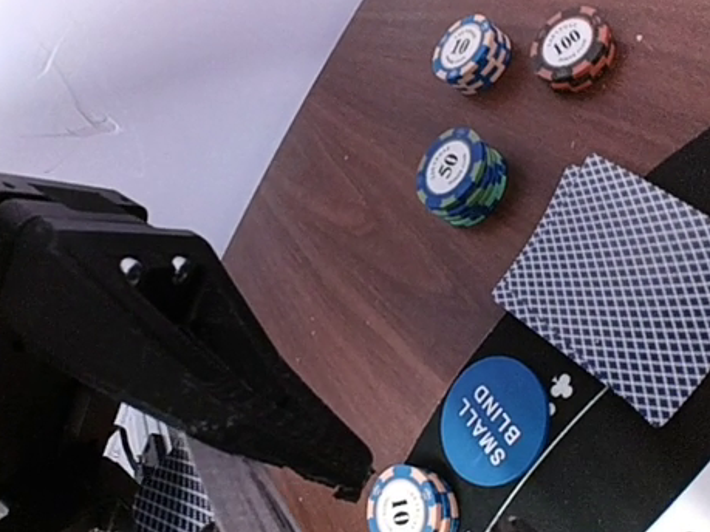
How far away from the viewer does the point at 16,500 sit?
0.113 metres

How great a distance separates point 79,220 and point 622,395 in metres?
0.157

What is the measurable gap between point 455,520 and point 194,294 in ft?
0.435

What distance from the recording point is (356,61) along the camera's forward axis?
370mm

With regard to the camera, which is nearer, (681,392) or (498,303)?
(681,392)

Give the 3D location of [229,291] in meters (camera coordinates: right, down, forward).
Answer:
(-0.032, 0.006, 0.130)

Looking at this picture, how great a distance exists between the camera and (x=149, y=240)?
4.34 inches

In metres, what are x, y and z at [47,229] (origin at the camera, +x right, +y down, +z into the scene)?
(-0.055, -0.007, 0.083)

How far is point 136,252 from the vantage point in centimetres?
10.3

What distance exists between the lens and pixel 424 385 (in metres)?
0.225

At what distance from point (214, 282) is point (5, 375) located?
5.5 cm

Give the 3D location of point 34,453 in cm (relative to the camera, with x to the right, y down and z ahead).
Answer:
(-8.5, 5.0, 11.6)

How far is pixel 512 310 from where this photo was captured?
0.625ft

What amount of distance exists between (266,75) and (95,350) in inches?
16.04

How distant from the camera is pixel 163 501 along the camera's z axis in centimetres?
11.6

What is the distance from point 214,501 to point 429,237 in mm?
191

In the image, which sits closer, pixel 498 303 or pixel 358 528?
pixel 498 303

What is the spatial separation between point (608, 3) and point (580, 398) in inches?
6.82

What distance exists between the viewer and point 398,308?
25.5cm

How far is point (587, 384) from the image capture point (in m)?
0.162

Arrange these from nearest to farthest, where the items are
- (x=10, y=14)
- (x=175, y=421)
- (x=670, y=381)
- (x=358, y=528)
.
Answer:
(x=175, y=421) < (x=670, y=381) < (x=358, y=528) < (x=10, y=14)

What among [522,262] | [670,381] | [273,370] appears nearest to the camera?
[273,370]

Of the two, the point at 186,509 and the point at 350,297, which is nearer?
the point at 186,509
